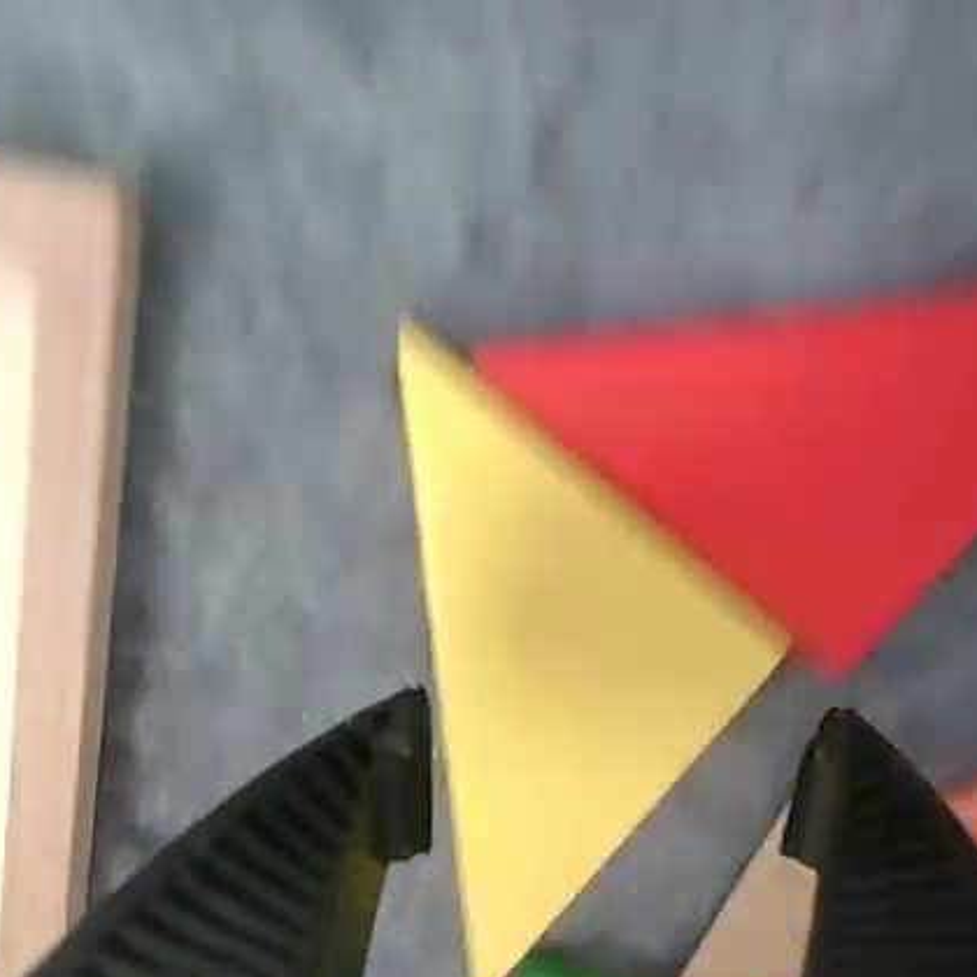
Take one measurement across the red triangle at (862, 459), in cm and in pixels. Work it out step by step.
True size ≈ 4.5 cm
Edge pixels: (843, 305), (884, 631)
Size in pixels = √((884 - 843)² + (631 - 305)²) = 329 px
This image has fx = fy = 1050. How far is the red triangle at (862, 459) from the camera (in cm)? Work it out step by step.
Distance from the camera = focal length · true size / size in pixels = 1050 · 4.5 / 329 = 14.4 cm
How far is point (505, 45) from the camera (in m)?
0.139
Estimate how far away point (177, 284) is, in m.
0.145
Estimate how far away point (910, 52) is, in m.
0.140
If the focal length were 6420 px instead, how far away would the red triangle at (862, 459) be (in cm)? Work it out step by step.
Distance from the camera = focal length · true size / size in pixels = 6420 · 4.5 / 329 = 87.8 cm
